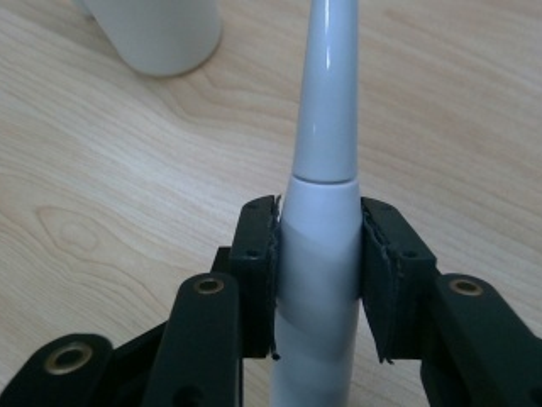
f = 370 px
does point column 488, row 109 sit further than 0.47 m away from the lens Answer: no
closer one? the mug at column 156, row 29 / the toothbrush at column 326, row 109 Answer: The toothbrush sits closer.
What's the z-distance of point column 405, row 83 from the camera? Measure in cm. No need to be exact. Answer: 22 cm, roughly.
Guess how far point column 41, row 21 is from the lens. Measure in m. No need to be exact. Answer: Looks like 0.27 m.
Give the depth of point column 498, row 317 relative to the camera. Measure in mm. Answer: Maybe 60 mm.
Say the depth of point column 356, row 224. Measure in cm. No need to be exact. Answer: It's 9 cm away.
